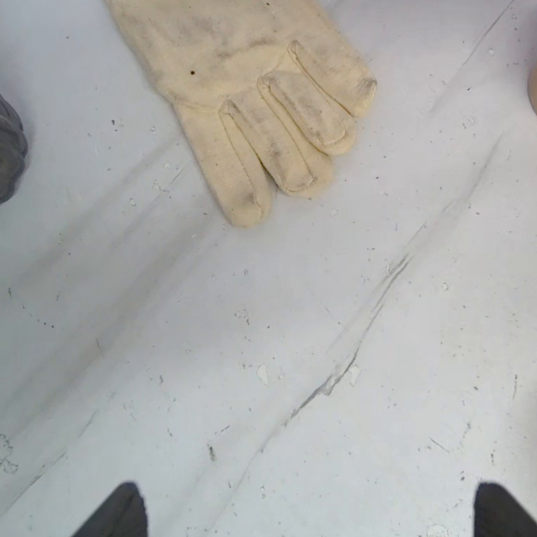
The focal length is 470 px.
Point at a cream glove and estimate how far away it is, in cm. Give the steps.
Position in the image: (267, 84)
Edges: (165, 97), (321, 9)
Size in pixels = √((321 - 165)² + (97 - 9)²) = 179 px
Real size ≈ 12.9 cm
Distance from the camera = focal length × real size / size in pixels = 470 × 12.9 / 179 = 33.9 cm
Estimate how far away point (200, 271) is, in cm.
31.2
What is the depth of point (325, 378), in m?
0.289
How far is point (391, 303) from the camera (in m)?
0.298
